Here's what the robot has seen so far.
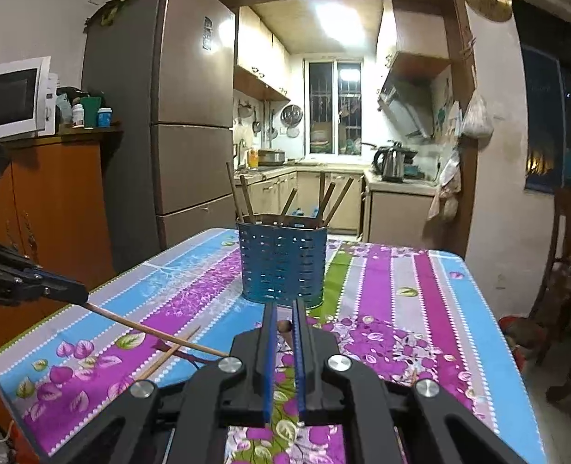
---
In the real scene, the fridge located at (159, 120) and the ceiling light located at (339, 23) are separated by 241 cm, point to point.
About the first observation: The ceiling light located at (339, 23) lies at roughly 228 cm from the camera.
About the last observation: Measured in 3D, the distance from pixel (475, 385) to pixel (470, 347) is 8 cm.
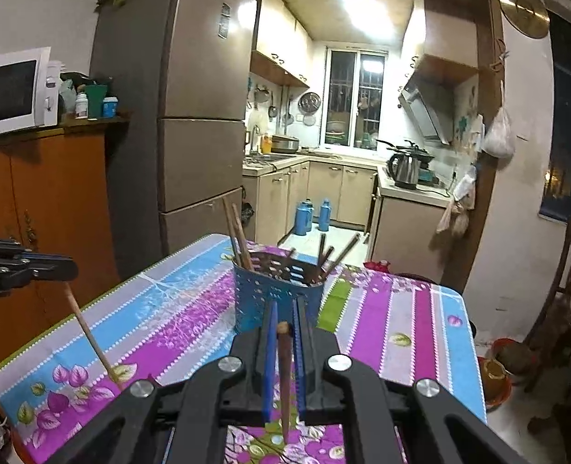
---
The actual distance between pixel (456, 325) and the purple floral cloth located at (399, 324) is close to 15 cm.
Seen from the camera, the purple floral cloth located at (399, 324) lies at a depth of 54 cm.
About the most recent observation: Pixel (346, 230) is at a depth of 328 cm.
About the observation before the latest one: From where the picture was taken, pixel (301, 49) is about 313 cm away.
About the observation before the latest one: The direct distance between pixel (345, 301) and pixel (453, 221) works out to 136 cm.
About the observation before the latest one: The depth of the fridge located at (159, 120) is 92 cm.
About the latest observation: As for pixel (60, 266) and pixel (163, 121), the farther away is pixel (163, 121).
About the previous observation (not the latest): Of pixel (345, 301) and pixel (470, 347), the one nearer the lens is pixel (470, 347).
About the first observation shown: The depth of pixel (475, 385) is 27 cm.
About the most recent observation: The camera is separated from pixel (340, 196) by 323 cm.
